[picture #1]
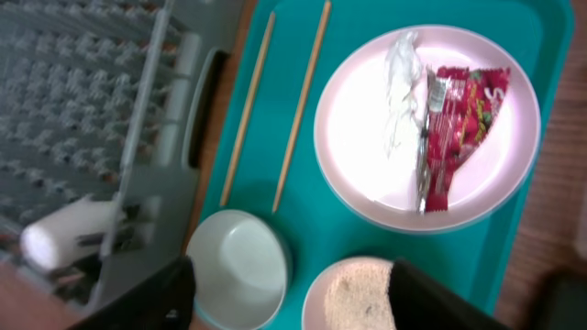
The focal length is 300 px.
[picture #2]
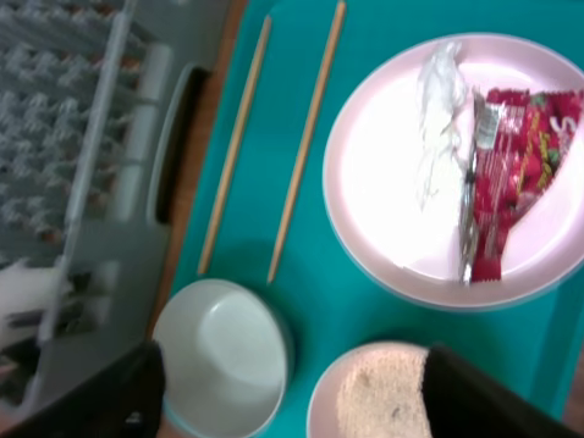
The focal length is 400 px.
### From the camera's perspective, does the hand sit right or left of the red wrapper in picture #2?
Left

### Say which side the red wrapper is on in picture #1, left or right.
Right

